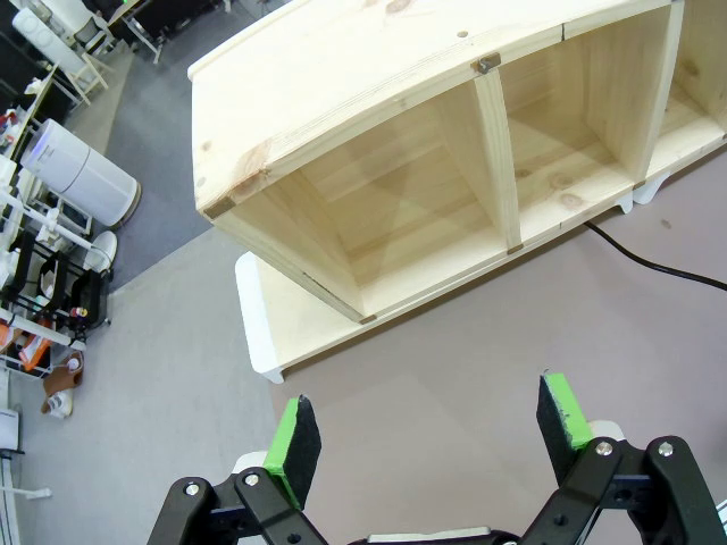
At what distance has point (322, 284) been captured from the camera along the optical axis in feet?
1.27

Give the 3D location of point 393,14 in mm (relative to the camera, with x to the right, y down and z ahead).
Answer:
(21, -188, 250)

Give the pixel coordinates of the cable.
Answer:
(646, 262)

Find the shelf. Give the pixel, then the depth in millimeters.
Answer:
(432, 136), 509 millimeters

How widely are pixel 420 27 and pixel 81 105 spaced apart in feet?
17.10

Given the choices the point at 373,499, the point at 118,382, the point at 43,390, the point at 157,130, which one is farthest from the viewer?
the point at 157,130

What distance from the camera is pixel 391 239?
0.51 meters

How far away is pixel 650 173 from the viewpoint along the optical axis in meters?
0.40

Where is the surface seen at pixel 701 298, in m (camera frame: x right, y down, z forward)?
(0.421, 0.024, 0.389)

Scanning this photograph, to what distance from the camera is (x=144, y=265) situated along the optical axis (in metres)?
1.98

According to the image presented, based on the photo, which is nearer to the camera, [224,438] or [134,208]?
[224,438]

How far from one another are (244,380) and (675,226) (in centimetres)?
142.6

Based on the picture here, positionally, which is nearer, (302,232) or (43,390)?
(302,232)

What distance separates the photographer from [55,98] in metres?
3.25

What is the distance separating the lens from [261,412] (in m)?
1.39

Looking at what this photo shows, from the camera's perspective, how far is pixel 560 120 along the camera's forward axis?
0.47 m

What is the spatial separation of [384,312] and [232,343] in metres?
1.23

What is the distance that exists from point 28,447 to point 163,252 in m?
1.79

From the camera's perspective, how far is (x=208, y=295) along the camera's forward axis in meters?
1.70
